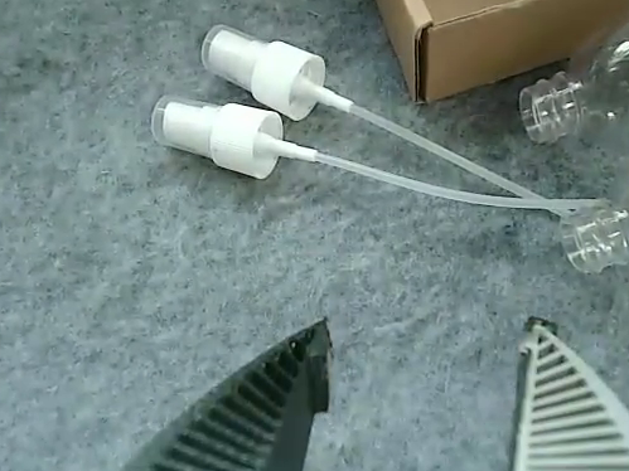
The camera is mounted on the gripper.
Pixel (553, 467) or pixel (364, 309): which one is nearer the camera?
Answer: Going with pixel (553, 467).
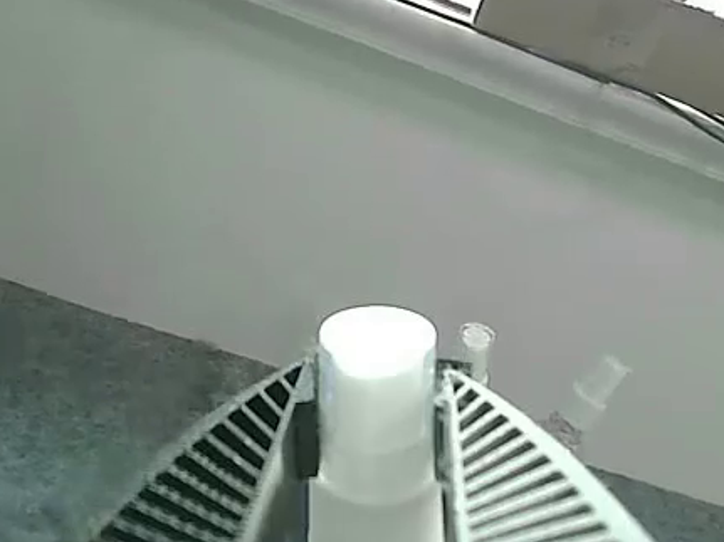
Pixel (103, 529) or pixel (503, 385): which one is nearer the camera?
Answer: Going with pixel (103, 529).
